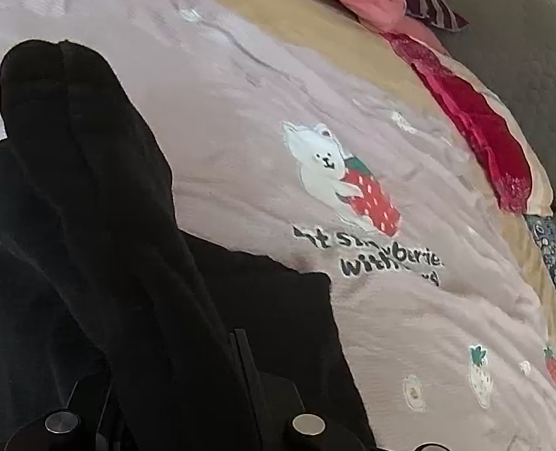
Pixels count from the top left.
how far away is the surface at (497, 267) from the camera in this shot
Use centimetres. Just the number.
62.8

So how far away from us is the red garment seen at (477, 128) in this picture (centimetres)? Just the number.
98.0

How far does the camera sit from the surface at (247, 301) (centimetres)? Just the number.
29.3

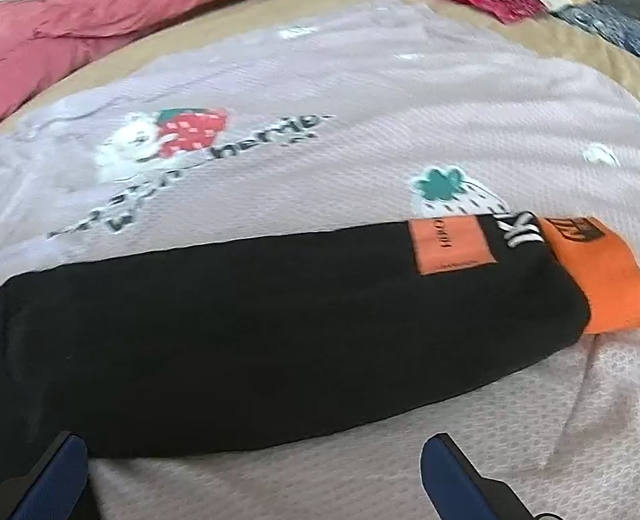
how far away is the orange cuff seen at (606, 285) from the camera in this shot
Use centimetres. Just the number.
17.1

So how far away from us is the surface at (480, 350) in this picture (centimetres)? Just the number.
17.1

How far does the camera sit from the surface at (394, 4) (centimetres)? Just the number.
63.8

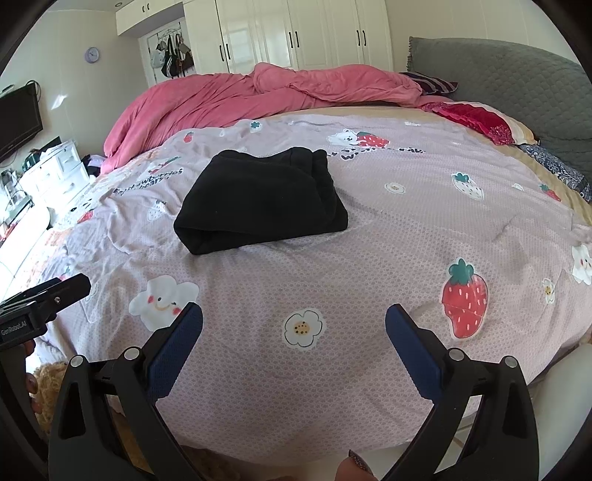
how far away is the surface at (331, 319) from the camera in this shot
Use centimetres. Just the number.
17.6

So how far away from us is the bedsheet seen at (370, 241) in this picture (centimetres)? Just the number.
23.5

How far does the camera sit from the surface at (430, 139) (centimetres)? Just the number.
47.9

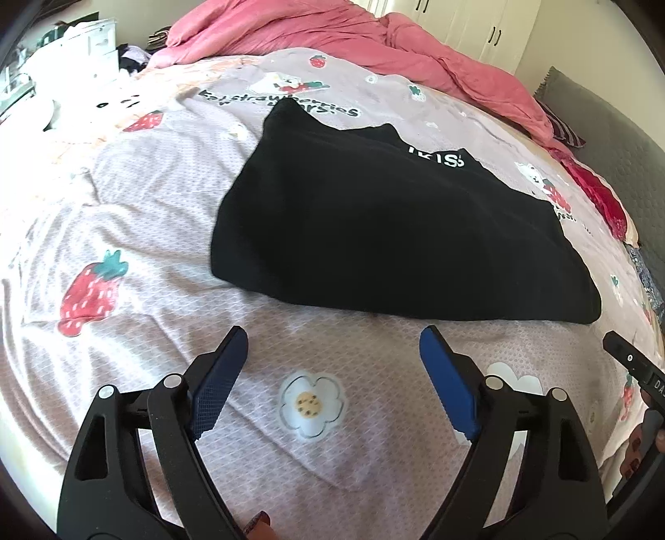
how far away is the surface at (281, 284) from the camera in this shot
Use centimetres. Just the number.
13.7

So how far away from us is the surface at (180, 311) in this picture (centimetres)? Just the number.
12.0

How far does the camera sit from the surface at (160, 209) (centimetres)? Just the number.
16.9

